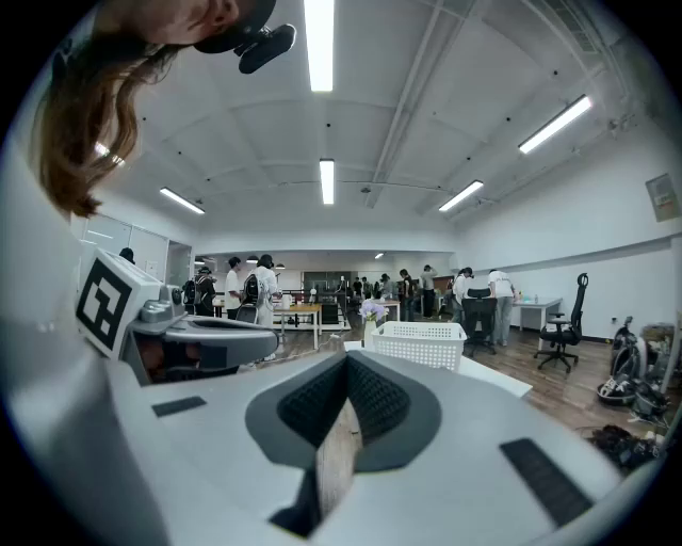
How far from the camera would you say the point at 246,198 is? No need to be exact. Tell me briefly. Estimated at 13 feet.
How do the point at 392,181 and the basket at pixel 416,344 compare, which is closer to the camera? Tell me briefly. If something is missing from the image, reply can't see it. The basket at pixel 416,344 is closest.
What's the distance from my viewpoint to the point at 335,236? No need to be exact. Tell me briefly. It's about 14 feet away.
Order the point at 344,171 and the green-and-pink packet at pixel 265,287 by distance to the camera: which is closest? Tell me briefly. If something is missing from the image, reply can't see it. can't see it
